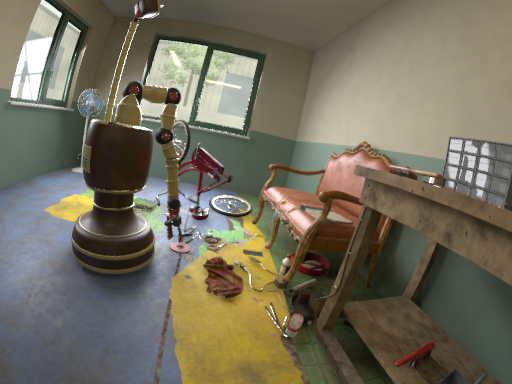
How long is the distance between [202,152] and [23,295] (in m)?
1.708

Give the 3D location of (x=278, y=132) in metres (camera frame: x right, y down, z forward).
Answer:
(0.356, -0.941, 3.509)

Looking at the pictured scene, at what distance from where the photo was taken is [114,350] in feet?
1.886

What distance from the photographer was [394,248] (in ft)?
4.373

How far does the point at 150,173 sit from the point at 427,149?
3.487 m

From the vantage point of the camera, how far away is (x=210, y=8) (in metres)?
2.397

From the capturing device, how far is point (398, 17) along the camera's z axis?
135.0cm

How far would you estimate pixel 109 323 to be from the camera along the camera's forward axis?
27.02 inches

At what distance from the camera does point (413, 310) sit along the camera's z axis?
35.12 inches

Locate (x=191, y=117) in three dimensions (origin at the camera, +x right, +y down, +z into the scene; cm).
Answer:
(-99.6, -115.0, 329.6)

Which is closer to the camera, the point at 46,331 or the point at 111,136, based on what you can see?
the point at 46,331

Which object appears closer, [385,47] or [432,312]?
[432,312]

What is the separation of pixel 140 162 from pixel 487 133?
6.002 ft

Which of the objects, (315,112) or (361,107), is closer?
(361,107)

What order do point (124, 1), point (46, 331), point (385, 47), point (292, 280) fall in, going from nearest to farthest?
point (46, 331) < point (292, 280) < point (385, 47) < point (124, 1)

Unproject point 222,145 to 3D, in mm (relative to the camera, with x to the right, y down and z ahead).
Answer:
(-511, -710, 3406)

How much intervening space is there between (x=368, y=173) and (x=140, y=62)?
11.855 feet

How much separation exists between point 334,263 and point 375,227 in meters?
1.079

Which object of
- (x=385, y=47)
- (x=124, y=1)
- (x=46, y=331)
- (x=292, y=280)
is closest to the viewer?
(x=46, y=331)

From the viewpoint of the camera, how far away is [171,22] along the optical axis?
2757 mm

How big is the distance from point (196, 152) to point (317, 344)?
1.730 metres

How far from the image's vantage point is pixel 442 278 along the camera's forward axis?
2.953 ft

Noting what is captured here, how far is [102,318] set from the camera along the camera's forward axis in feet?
2.276
